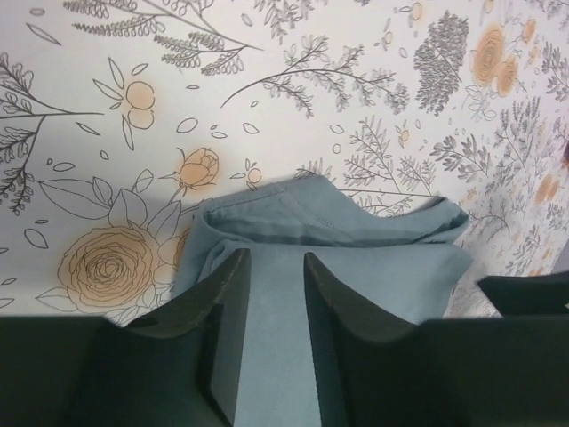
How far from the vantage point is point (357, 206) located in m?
0.23

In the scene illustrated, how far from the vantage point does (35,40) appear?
4.22 inches

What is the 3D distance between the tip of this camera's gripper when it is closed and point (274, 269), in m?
0.04

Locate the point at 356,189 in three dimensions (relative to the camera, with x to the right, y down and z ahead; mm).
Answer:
(50, -17, 221)

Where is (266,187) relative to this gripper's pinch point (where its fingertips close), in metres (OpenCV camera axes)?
(-0.004, -0.033, 0.030)

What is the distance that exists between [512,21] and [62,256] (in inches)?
12.99

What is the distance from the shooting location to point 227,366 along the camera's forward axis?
8.7cm

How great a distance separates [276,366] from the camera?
209mm

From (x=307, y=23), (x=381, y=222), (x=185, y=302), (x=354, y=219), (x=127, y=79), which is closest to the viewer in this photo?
(x=185, y=302)

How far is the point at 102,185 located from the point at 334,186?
0.413 feet

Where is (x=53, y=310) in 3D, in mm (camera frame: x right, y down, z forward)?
(-90, 38, 139)

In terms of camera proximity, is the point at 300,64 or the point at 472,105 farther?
the point at 472,105

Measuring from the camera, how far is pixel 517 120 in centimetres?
32.2

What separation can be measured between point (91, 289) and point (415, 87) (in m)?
0.21

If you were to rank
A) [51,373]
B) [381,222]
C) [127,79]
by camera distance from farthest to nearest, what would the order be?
[381,222], [127,79], [51,373]

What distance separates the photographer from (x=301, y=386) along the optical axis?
0.23 metres

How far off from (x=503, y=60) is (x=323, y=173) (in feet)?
0.64

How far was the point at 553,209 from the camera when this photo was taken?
48.5cm

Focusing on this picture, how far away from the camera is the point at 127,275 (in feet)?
0.50

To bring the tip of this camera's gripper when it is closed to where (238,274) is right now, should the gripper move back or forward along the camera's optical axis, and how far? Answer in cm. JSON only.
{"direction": "back", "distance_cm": 3.3}

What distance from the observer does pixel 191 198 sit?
15.7cm

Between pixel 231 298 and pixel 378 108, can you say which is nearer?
pixel 231 298

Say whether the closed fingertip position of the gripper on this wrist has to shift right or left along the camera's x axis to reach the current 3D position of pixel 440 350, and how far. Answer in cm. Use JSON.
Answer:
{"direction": "right", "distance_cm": 1.6}

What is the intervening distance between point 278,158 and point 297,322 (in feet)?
0.31

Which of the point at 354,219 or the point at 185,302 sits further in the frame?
the point at 354,219

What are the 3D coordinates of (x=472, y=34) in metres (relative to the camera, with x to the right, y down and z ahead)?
(0.133, -0.125, 0.236)

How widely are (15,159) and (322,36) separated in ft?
0.46
